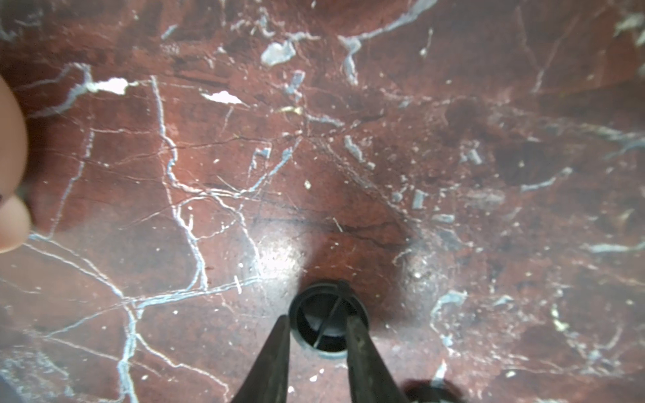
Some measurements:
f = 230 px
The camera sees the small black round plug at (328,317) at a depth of 10 cm.
